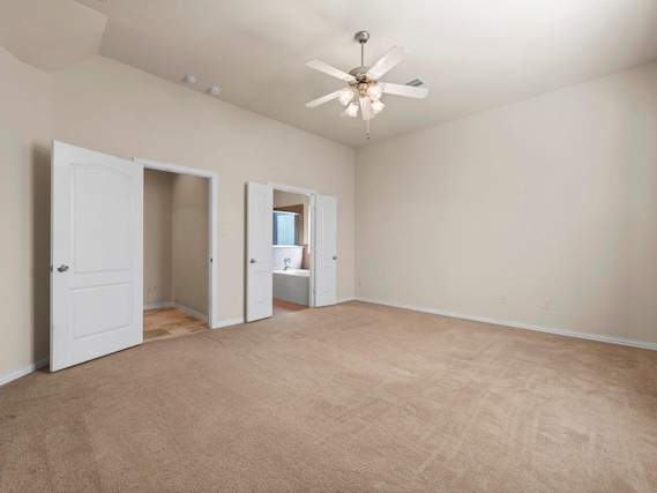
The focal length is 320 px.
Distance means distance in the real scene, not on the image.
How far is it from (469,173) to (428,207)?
84 cm

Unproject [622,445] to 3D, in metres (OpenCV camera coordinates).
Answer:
(1.72, 1.16, 1.78)

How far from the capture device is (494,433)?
1926 millimetres

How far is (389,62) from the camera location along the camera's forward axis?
8.48 ft

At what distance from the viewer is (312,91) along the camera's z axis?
416 cm

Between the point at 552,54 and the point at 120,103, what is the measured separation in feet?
15.4

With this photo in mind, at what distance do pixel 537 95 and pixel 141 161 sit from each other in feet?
16.6

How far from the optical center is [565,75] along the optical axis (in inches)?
144

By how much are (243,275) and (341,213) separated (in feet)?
8.19

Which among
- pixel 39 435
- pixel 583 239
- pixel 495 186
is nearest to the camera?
pixel 39 435

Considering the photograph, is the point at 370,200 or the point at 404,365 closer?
the point at 404,365

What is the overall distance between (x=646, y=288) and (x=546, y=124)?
230 cm

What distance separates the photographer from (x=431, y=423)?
205 cm

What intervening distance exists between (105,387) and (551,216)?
5176mm

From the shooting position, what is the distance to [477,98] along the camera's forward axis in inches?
168

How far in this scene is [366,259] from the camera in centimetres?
637

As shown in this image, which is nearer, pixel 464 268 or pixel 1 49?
pixel 1 49

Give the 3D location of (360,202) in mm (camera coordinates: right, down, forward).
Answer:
(674, -900, 6484)

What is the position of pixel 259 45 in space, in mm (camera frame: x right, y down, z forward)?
(-684, -2005, 3204)

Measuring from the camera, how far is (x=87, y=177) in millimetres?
3146

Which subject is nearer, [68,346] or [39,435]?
[39,435]

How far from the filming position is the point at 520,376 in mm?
2737

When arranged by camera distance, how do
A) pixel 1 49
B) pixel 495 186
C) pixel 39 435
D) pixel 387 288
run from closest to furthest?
pixel 39 435 → pixel 1 49 → pixel 495 186 → pixel 387 288
